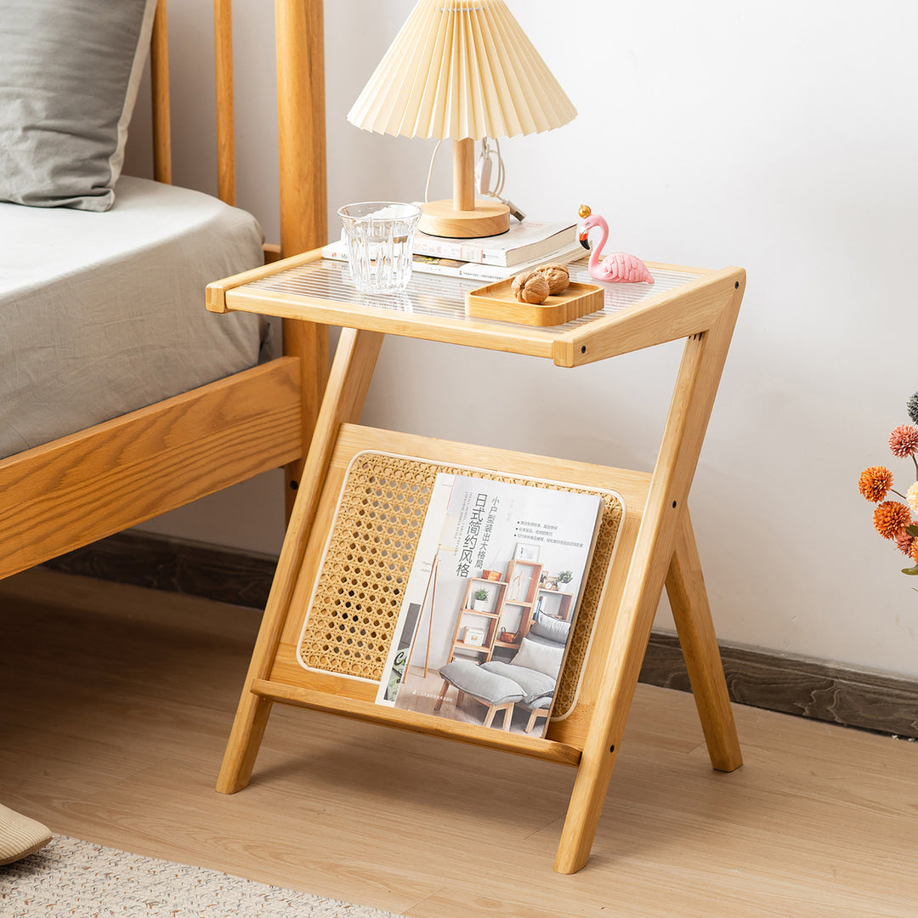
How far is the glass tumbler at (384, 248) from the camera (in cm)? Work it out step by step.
Edge pixels: (379, 201), (379, 294)
True size ≈ 9.0 cm
Size in the image = 294 - 201 = 93 px
Focal length ≈ 2890 px
Depth = focal length · true size / size in the image = 2890 · 9.0 / 93 = 279.7 cm
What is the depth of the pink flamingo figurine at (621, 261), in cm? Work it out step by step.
Edge pixels: (581, 204), (651, 284)
True size ≈ 10.4 cm
Size in the image = √((651 - 581)² + (284 - 204)²) = 106 px
Depth = focal length · true size / size in the image = 2890 · 10.4 / 106 = 283.5 cm
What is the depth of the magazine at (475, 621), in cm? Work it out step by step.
Edge pixels: (522, 482), (462, 722)
True size ≈ 25.1 cm
Size in the image = √((522 - 462)² + (722 - 482)²) = 247 px
Depth = focal length · true size / size in the image = 2890 · 25.1 / 247 = 293.7 cm
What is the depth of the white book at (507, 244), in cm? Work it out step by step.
Edge pixels: (413, 252), (574, 237)
True size ≈ 16.2 cm
Size in the image = √((574 - 413)² + (252 - 237)²) = 162 px
Depth = focal length · true size / size in the image = 2890 · 16.2 / 162 = 289.0 cm
